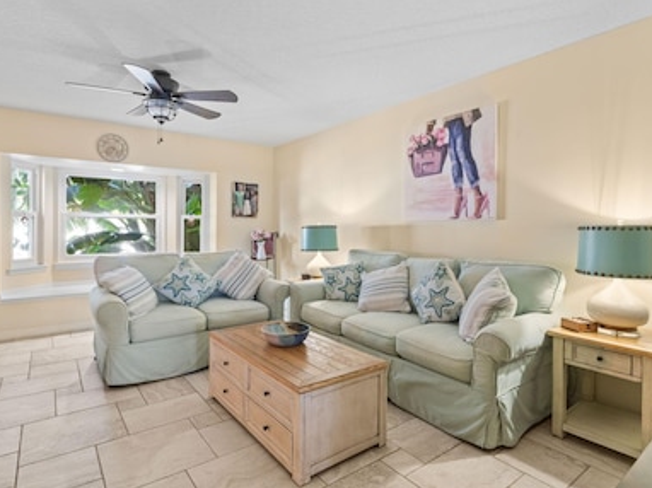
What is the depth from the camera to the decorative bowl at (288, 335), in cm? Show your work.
Edges: (261, 330), (310, 330)
Physical span across the line of sight ≈ 29.5 cm
Span in the image = 310 - 261 = 49 px
Focal length ≈ 380 px
Depth = focal length × physical span / span in the image = 380 × 29.5 / 49 = 228.8 cm
